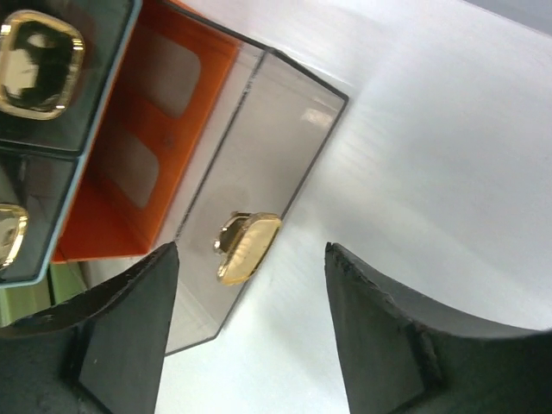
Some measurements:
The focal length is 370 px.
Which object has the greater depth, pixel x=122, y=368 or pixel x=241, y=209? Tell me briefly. Measured from the camera, the farther of pixel x=122, y=368 and pixel x=241, y=209 is pixel x=241, y=209.
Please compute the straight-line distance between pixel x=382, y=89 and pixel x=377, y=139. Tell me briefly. A straight line from pixel x=382, y=89 to pixel x=377, y=139 would be 0.9 inches long.
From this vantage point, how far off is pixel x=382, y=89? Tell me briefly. Along the camera's viewing axis, pixel x=382, y=89 is 7.1 inches out.
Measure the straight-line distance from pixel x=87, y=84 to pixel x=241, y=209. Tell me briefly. The estimated distance from pixel x=241, y=209 to pixel x=87, y=84 is 4.2 inches.
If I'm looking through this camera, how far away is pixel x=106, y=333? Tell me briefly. The estimated depth of pixel x=106, y=333 from the camera is 2.9 inches.
